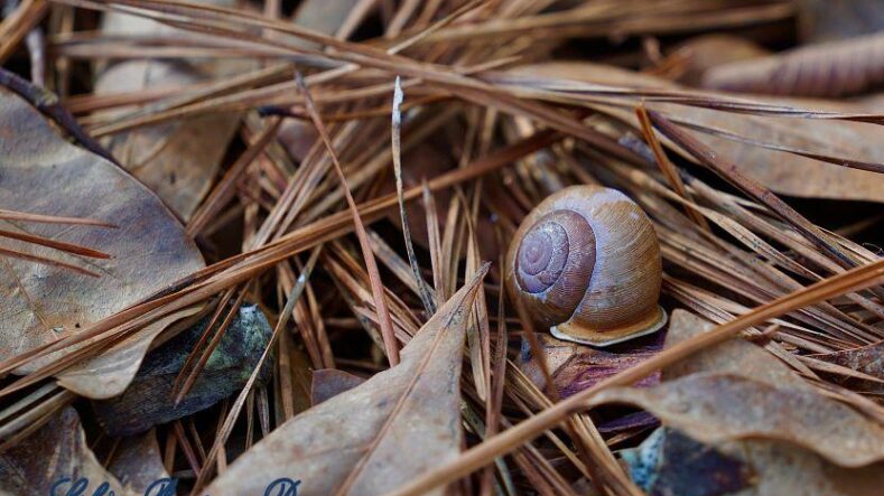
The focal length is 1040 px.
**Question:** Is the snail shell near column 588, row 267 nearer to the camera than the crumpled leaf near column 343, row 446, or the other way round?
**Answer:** crumpled leaf

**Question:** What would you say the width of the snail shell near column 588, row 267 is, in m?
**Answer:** 0.022

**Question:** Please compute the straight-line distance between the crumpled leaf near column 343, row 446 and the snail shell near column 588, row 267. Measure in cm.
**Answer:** 4.5

